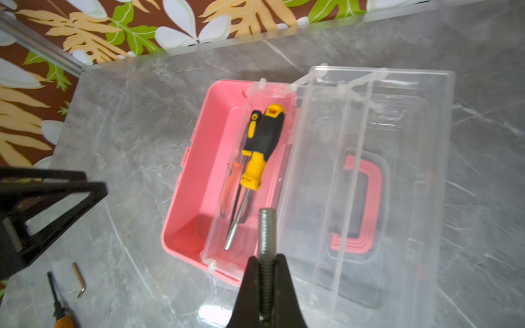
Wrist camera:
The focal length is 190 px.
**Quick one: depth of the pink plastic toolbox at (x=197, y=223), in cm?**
33.8 centimetres

